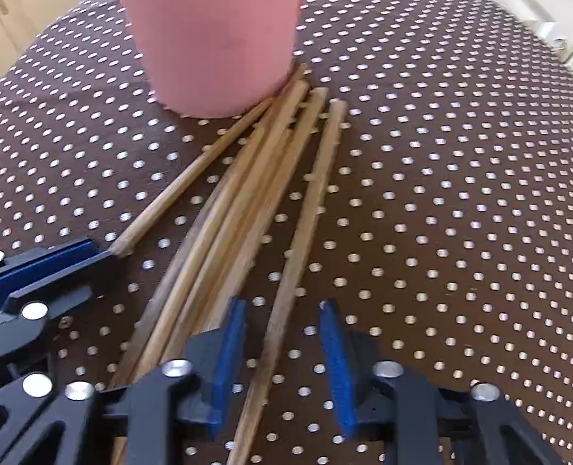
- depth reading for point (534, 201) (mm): 149
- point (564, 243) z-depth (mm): 142
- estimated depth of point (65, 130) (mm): 142
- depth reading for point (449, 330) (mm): 125
